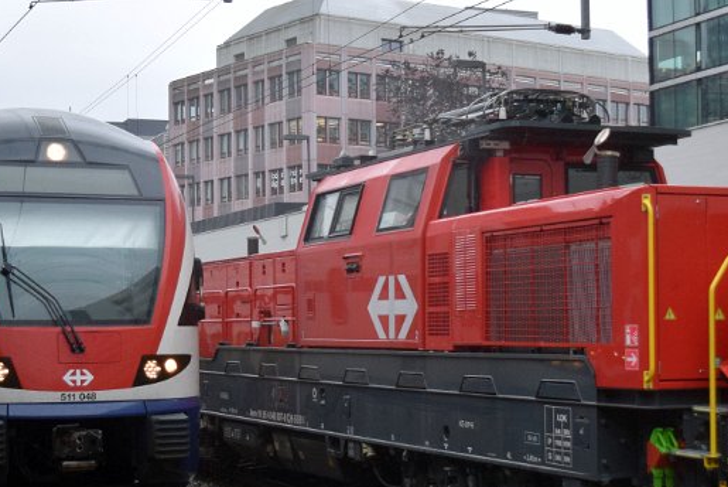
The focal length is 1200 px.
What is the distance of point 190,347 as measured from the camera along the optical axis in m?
10.1

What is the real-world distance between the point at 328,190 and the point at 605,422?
5564mm

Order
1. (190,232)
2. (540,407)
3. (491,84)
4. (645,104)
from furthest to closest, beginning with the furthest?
1. (645,104)
2. (491,84)
3. (190,232)
4. (540,407)

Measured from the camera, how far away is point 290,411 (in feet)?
43.5

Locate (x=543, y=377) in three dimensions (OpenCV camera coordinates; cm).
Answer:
(133, 99, 886)

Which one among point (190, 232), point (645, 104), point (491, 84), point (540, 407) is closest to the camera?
point (540, 407)

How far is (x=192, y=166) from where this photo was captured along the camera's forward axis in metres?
76.7

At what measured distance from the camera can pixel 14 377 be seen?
9.31 m

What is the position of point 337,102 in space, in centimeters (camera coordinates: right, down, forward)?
(-146, -767, 6563)

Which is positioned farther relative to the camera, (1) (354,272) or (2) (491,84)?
(2) (491,84)

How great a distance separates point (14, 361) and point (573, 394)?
4.29 metres

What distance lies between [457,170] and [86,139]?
3.24 m

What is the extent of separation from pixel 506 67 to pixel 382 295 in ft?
196

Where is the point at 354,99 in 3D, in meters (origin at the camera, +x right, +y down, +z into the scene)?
(-0.54, -7.89, 66.20)

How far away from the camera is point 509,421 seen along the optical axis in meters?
9.20

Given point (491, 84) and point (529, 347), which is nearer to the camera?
point (529, 347)

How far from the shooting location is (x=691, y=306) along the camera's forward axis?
26.9 ft

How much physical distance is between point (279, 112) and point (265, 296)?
54060 millimetres

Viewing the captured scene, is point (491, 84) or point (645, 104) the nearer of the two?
point (491, 84)

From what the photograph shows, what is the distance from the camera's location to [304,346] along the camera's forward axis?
13.3 m

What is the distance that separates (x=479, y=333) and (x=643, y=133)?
2.30 metres

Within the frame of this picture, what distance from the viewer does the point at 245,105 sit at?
71423 millimetres

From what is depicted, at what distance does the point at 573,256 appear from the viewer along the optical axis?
347 inches
